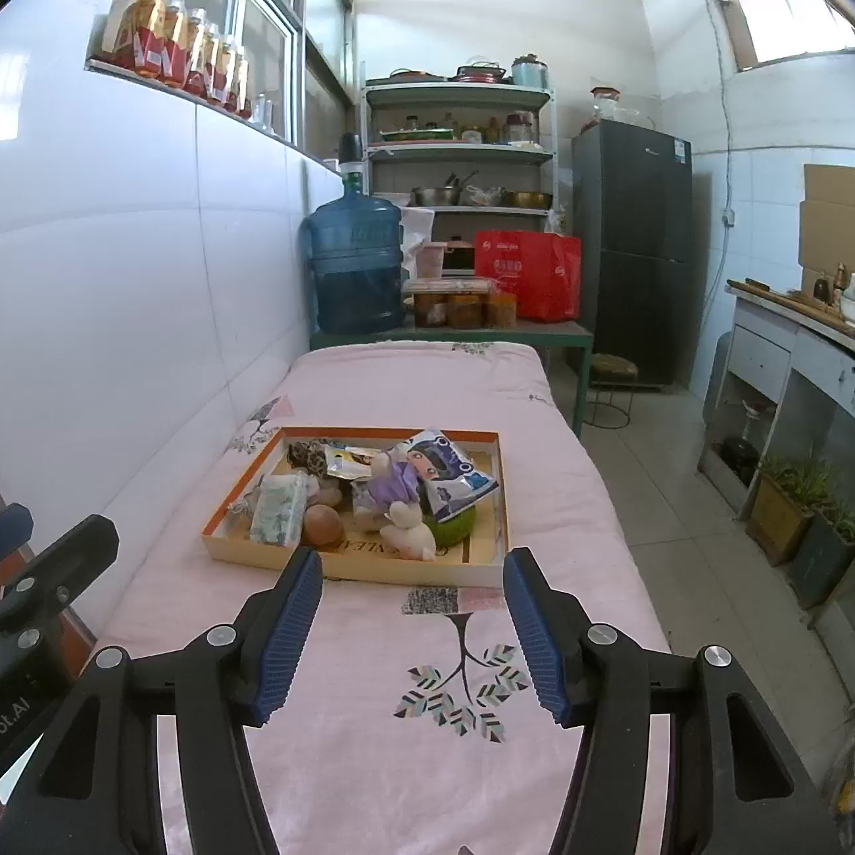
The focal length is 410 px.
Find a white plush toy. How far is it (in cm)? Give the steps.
Location: (406, 535)
Opposite edges: (406, 558), (411, 503)
Apparent size = √((411 − 406)² + (558 − 503)²) = 55 px
Physical size ≈ 4.8 cm
Depth = focal length × physical size / apparent size = 410 × 4.8 / 55 = 35.8 cm
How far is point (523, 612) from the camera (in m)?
0.09
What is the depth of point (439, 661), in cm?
28.4
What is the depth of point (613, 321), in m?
1.89
